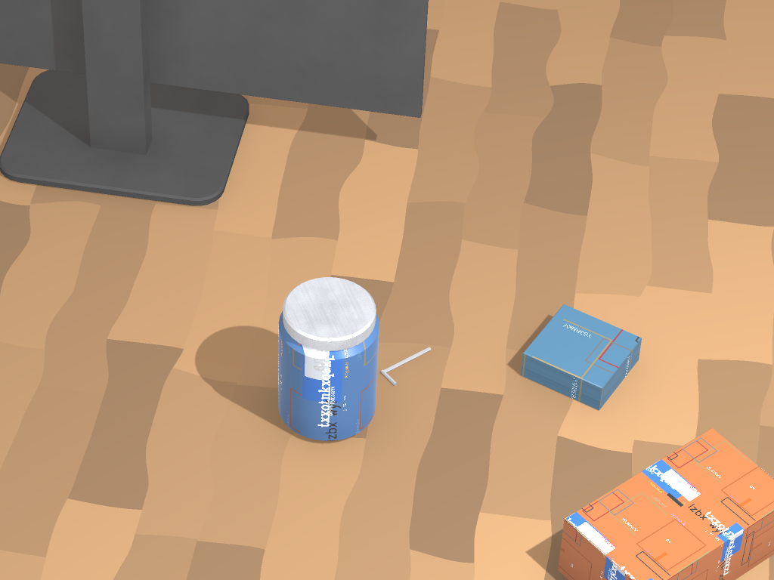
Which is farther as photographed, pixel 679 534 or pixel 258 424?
pixel 258 424

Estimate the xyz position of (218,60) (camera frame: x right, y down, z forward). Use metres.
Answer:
(-0.159, -0.216, 2.327)

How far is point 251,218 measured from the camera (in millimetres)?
2339

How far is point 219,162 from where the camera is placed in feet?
7.812

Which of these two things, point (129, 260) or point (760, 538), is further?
point (129, 260)

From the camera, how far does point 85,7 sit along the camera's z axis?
89.58 inches

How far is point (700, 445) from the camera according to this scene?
2055 mm

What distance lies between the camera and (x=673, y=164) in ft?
7.936

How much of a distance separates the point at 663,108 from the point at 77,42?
590 millimetres

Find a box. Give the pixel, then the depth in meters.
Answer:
(580, 356), 2.177 meters

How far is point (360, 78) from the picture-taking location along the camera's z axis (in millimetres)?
2313

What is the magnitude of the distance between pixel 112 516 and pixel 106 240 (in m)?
0.343

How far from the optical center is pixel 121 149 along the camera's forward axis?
2.386 meters

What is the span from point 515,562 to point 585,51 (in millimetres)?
698

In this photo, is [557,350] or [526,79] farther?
[526,79]

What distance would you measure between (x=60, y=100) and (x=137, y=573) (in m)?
0.609

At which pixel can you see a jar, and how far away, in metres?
[328,359], 2.057 metres

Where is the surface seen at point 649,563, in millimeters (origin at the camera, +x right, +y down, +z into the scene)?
(208, 217, 1958)

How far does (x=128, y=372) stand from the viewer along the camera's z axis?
2.184 meters
